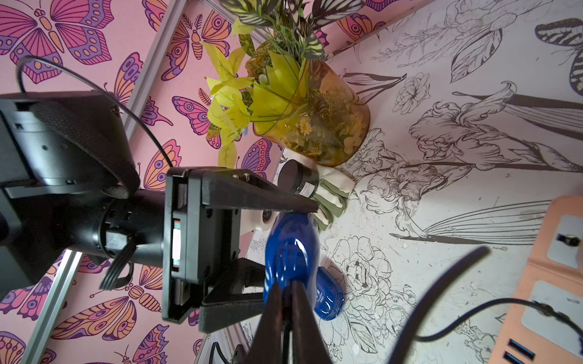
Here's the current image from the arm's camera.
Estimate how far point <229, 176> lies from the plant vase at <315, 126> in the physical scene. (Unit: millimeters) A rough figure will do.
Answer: about 231 millimetres
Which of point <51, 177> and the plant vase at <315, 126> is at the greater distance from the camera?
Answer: the plant vase at <315, 126>
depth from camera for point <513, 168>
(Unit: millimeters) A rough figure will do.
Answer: about 204 millimetres
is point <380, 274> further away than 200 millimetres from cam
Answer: yes
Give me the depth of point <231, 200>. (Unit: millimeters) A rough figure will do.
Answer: about 132 millimetres
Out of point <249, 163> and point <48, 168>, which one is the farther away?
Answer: point <249, 163>
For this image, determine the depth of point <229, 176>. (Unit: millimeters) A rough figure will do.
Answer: about 135 millimetres
